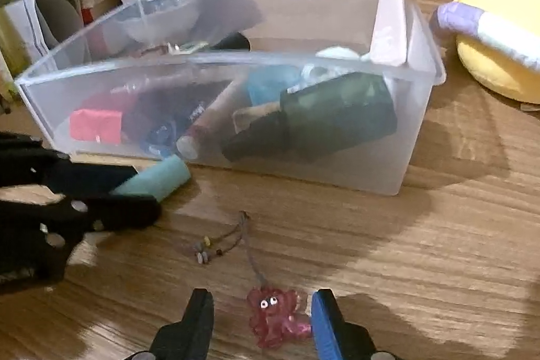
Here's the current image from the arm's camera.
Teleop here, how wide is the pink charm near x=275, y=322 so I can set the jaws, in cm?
About 2.1 centimeters, judging by the image.
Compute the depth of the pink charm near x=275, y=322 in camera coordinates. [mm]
I'd estimate 127 millimeters.
